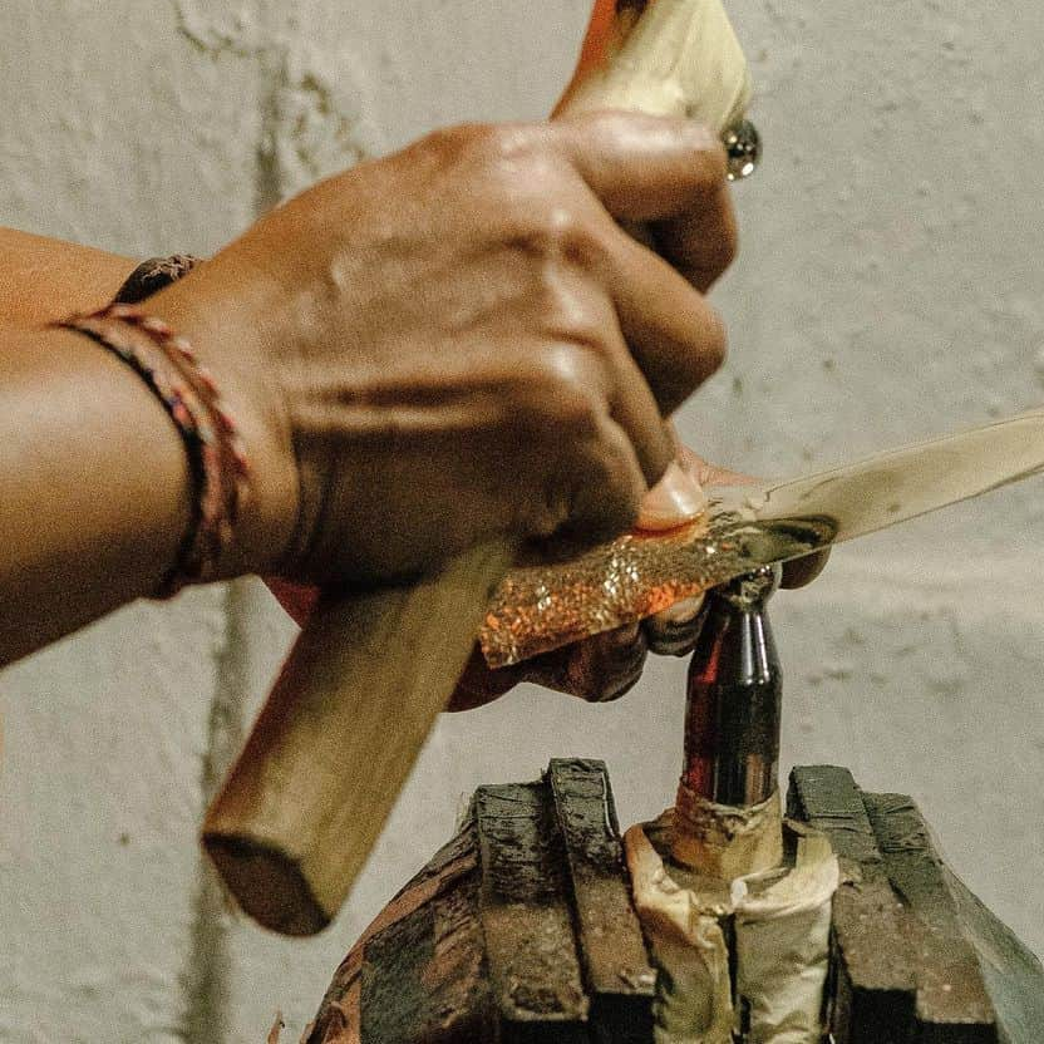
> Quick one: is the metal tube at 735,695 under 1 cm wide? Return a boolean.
False
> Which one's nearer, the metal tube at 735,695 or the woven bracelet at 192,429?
The woven bracelet
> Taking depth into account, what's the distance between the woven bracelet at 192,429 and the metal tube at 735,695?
187 mm
